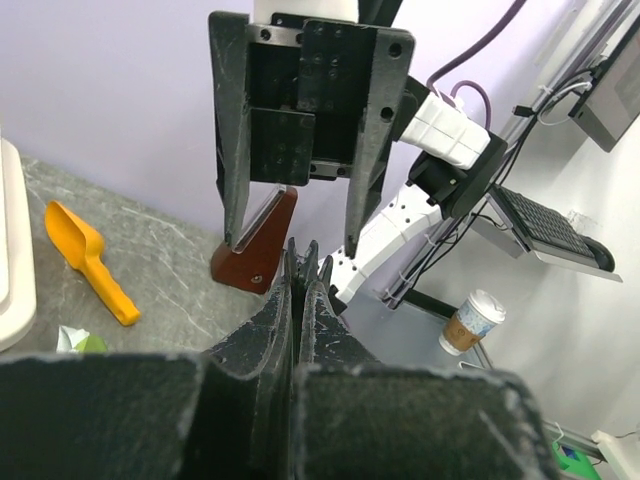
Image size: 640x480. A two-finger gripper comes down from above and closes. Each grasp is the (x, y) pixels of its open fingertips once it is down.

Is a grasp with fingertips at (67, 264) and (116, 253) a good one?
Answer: Yes

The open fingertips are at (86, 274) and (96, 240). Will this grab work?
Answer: No

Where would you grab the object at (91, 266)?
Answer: [[63, 262], [117, 251]]

